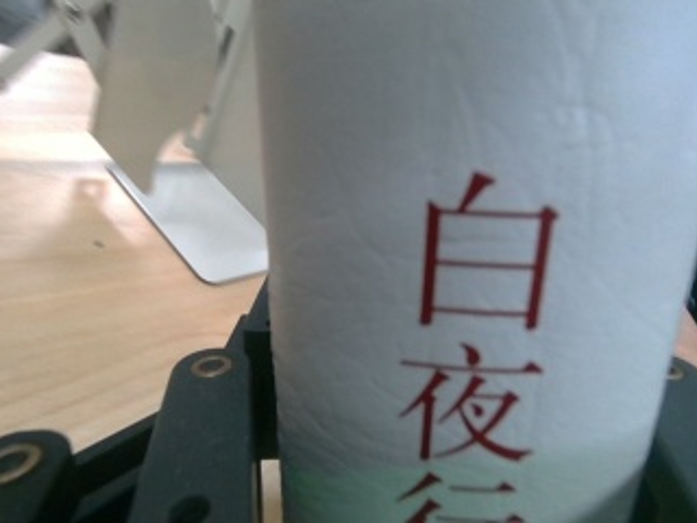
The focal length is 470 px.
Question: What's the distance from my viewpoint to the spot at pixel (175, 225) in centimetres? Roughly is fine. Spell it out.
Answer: Thirty-three centimetres.

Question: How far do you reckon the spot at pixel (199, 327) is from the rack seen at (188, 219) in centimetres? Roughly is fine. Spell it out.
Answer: Ten centimetres.

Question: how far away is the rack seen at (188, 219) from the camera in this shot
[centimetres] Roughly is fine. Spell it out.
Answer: Thirty-four centimetres.

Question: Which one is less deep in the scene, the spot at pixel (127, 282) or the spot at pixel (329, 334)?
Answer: The spot at pixel (329, 334).

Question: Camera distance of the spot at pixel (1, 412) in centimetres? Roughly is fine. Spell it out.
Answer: Nineteen centimetres.

